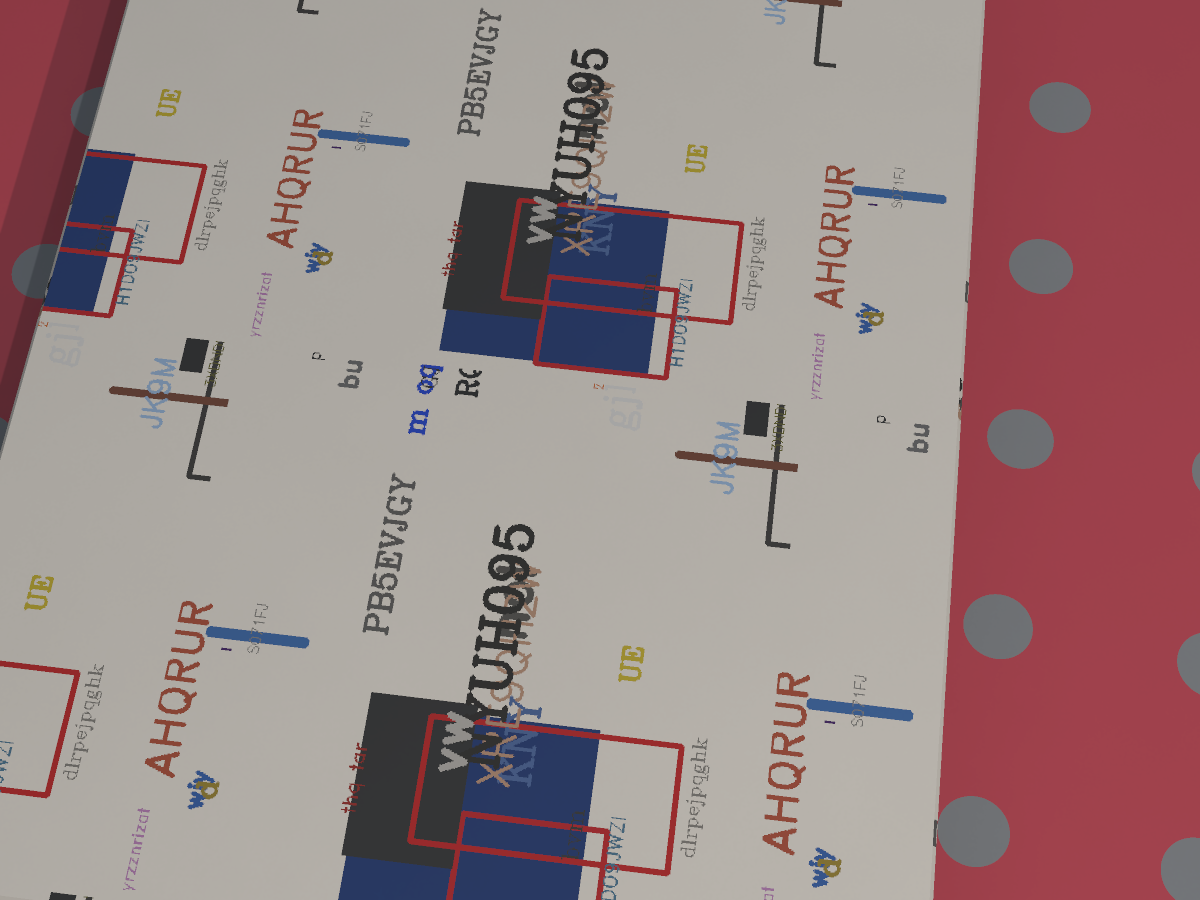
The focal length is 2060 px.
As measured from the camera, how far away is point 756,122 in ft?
1.59

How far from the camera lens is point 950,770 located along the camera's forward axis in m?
0.48

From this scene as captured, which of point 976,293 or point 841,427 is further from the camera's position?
point 976,293

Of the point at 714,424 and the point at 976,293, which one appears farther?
the point at 976,293

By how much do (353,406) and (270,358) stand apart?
0.88 inches

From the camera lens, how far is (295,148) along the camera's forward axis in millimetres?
481

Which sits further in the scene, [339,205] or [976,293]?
[976,293]

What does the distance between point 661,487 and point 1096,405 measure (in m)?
0.14

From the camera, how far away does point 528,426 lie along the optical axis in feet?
1.48

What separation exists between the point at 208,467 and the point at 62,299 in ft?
0.18

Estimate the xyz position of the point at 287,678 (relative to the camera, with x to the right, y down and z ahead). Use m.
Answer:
(-0.064, 0.047, 0.425)

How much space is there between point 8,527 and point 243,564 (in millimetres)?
51

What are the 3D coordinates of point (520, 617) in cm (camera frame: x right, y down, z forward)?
(-1.7, 3.5, 43.0)

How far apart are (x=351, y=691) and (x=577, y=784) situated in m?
0.05

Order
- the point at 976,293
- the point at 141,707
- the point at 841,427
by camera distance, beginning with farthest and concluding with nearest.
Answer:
the point at 976,293
the point at 841,427
the point at 141,707

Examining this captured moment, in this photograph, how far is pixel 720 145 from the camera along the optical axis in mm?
481

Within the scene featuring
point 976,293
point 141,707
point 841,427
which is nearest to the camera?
point 141,707

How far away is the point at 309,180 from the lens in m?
0.48

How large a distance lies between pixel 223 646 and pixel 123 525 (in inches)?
1.42

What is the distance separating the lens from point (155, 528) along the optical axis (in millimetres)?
439

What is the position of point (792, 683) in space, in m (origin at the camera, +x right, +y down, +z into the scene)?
(0.040, 0.048, 0.424)

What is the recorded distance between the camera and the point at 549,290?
0.47 m

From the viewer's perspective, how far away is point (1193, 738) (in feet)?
1.57
